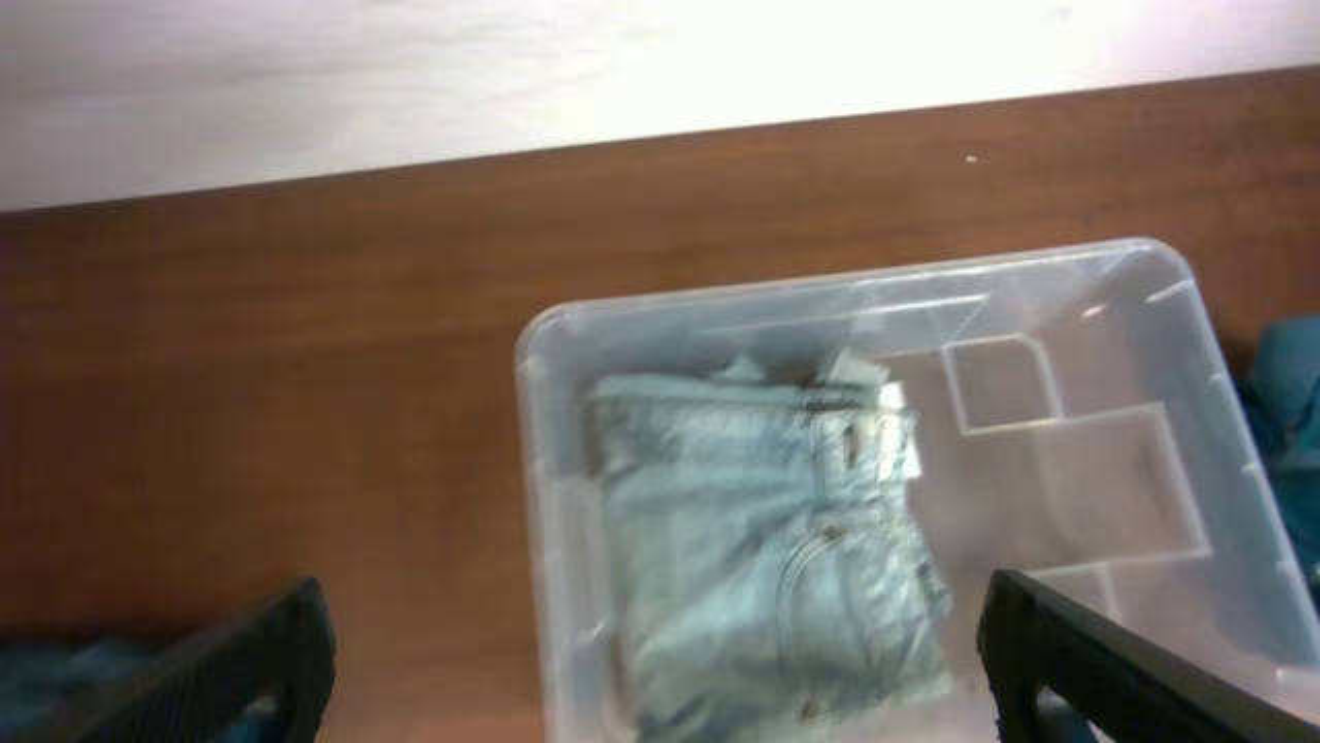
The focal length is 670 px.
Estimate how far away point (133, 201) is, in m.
0.556
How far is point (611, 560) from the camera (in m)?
0.434
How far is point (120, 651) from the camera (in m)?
0.453
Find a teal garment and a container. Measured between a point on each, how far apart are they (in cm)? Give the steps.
Teal garment: pixel (780, 597), depth ≈ 41.5 cm
Container: pixel (1094, 486), depth ≈ 49.1 cm
Difference in the image plane ≈ 25.2 cm
Depth difference = 49.1 − 41.5 = 7.6 cm
Total distance = √(difference in the image plane² + depth difference²) = √(25.2² + 7.6²) = 26.3 cm
